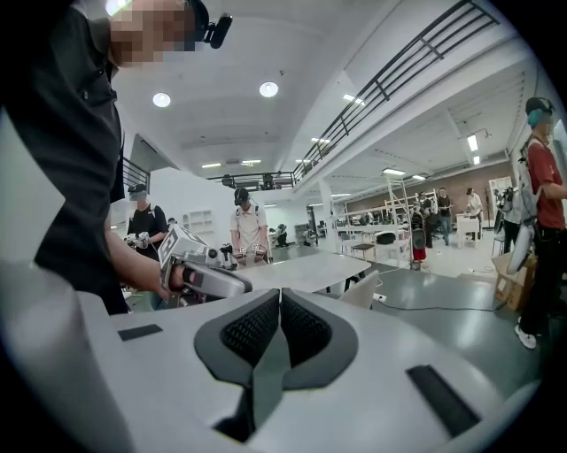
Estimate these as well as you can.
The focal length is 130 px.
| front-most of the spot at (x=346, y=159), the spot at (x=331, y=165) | the spot at (x=346, y=159) |
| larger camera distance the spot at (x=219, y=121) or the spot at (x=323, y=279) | the spot at (x=219, y=121) |
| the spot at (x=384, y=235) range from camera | 2.7m |
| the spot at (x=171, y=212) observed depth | 3.9m |
